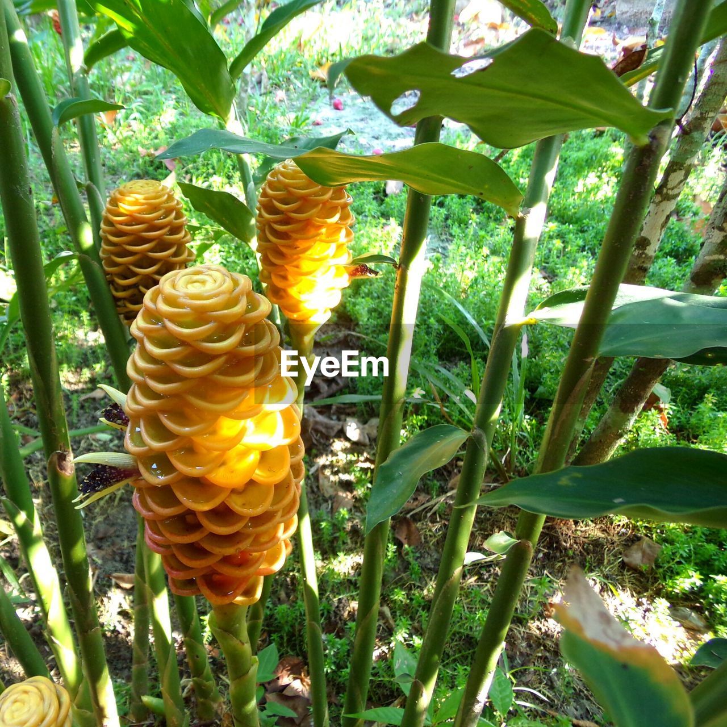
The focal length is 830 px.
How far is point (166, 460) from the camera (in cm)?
48.4
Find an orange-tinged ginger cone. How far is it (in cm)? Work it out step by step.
Position in the image: (214, 434)
Edges: (200, 265), (229, 602)
Apparent size = √((229 - 200)² + (602 - 265)²) = 338 px
Real size ≈ 19.4 cm
Depth = focal length · real size / apparent size = 830 · 19.4 / 338 = 47.6 cm
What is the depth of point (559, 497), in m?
0.44
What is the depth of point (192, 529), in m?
0.50
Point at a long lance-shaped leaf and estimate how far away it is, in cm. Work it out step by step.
Position in the image: (380, 167)
Edges: (174, 144), (517, 187)
Apparent size = √((517 - 174)² + (187 - 144)²) = 346 px
Real size ≈ 20.1 cm
Depth = focal length · real size / apparent size = 830 · 20.1 / 346 = 48.2 cm
